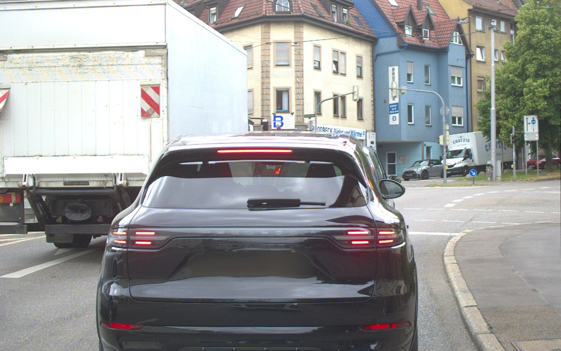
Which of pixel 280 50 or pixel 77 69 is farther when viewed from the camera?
pixel 280 50

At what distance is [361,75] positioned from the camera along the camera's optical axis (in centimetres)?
7600

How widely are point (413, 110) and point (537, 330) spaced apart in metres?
70.8

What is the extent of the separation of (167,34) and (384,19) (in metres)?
67.1

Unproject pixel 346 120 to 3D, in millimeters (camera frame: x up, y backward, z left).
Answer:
(3778, -73616, -4998)

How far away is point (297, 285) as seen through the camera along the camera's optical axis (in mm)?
5502

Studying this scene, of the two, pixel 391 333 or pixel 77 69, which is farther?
pixel 77 69

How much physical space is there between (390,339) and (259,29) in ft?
215

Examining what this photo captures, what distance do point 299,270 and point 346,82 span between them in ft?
225

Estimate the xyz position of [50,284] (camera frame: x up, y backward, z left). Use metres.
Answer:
(-1.29, -11.59, 2.64)

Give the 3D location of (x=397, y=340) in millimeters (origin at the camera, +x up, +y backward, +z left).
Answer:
(-924, -5553, -660)

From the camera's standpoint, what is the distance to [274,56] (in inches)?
2716

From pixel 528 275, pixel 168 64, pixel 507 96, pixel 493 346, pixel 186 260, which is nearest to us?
pixel 186 260

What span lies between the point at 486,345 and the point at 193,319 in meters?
2.96

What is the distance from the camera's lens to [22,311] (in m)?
9.72

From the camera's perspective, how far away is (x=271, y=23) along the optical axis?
69137mm

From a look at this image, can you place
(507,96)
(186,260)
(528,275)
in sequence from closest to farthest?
(186,260)
(528,275)
(507,96)

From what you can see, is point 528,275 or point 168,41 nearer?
point 528,275

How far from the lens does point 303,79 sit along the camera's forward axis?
227ft

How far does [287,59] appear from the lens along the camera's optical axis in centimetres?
6912

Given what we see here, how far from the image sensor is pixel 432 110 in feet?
262

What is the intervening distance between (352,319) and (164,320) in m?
1.05

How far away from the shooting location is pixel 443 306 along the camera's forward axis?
31.4ft
